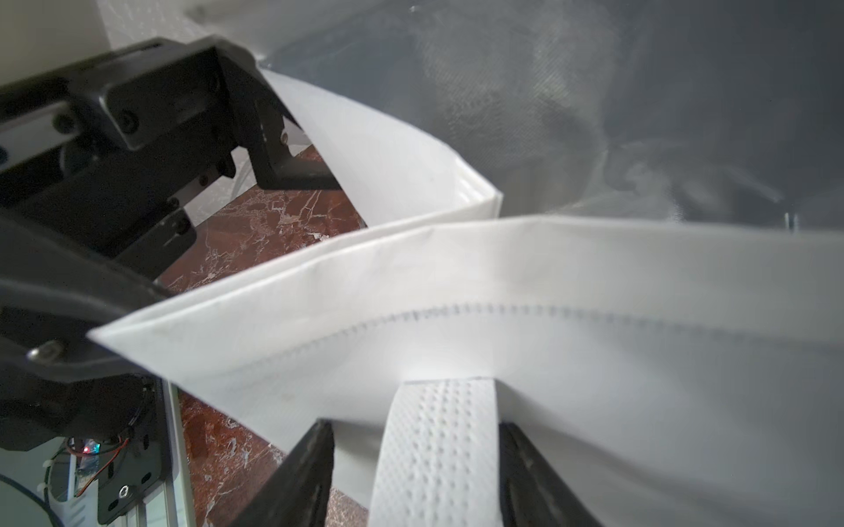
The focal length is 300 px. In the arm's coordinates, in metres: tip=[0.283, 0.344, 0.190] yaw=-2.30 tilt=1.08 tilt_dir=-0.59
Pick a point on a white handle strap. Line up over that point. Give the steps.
White handle strap: at (437, 446)
Spot straight below the gripper: (414, 434)
Error right in the picture: about 0.013 m
Error up in the picture: about -0.006 m
Picture right, in the arm's axes = (cos(yaw), sin(yaw)) = (cos(-2.30), sin(-2.30)) = (-0.666, -0.746)
Picture up, in the arm's axes = (-sin(yaw), cos(yaw)) = (0.746, -0.666)
Move = error right * picture right + error up * picture up = 0.013 * (-0.666, -0.746) + (-0.006) * (0.746, -0.666) = (-0.013, -0.006) m
New position = tip + move = (0.283, 0.344) + (-0.013, -0.006) = (0.270, 0.338) m
Length of the move = sqrt((-0.013)^2 + (-0.006)^2) = 0.014 m
Already lined up (within 0.02 m)? 0.014 < 0.02, so yes
